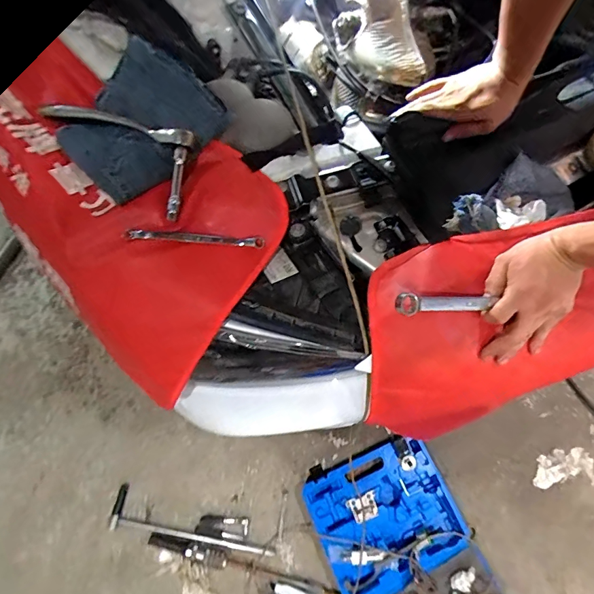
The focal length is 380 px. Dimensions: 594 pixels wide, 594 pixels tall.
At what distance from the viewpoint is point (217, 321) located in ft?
1.543

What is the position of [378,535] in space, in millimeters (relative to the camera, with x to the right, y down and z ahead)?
(236, 687, 1091)

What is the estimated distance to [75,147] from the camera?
484 millimetres

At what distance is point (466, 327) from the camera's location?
18.41 inches

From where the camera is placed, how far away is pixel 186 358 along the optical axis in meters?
0.489

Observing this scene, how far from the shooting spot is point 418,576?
1047 millimetres

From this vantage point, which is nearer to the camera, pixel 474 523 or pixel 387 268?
pixel 387 268

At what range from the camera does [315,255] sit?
543mm

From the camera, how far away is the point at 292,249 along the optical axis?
53.3cm

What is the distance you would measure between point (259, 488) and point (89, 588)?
543 mm

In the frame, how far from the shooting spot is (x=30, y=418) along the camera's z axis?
122.9cm

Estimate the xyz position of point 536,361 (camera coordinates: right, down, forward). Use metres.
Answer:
(0.321, 0.087, 0.507)

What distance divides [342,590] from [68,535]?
805 millimetres

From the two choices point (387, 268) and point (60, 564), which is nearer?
point (387, 268)

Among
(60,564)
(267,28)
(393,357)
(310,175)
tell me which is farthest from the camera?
(60,564)

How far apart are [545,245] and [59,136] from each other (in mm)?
613

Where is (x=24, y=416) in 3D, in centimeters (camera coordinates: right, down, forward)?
(-88.3, 38.7, 122.6)

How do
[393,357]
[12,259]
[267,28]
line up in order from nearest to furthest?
[393,357], [267,28], [12,259]

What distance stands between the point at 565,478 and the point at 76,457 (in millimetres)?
1578

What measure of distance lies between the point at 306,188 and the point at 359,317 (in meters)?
0.189

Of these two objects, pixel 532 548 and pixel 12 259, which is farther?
pixel 12 259

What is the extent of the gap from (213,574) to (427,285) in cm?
109.5

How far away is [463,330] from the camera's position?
0.469 metres
